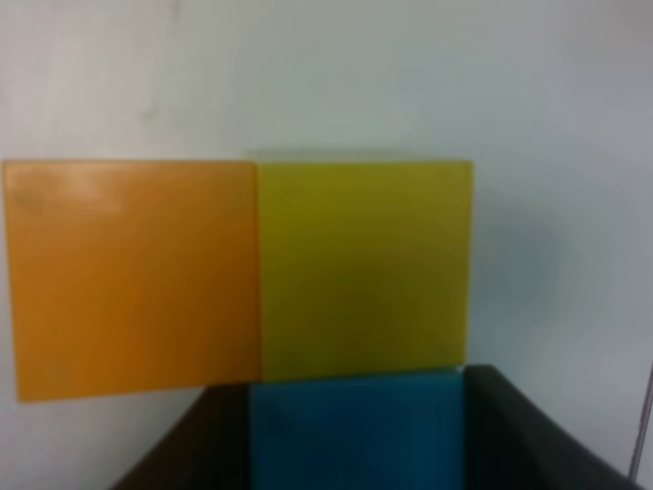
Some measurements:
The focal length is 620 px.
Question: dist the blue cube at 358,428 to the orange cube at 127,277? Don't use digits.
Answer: five centimetres

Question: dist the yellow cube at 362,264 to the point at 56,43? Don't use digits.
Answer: eight centimetres

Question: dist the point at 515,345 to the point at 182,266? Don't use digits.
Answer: nine centimetres

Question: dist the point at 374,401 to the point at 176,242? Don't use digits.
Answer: five centimetres

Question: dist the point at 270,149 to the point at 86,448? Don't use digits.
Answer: eight centimetres

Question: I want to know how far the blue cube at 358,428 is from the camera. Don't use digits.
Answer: twelve centimetres

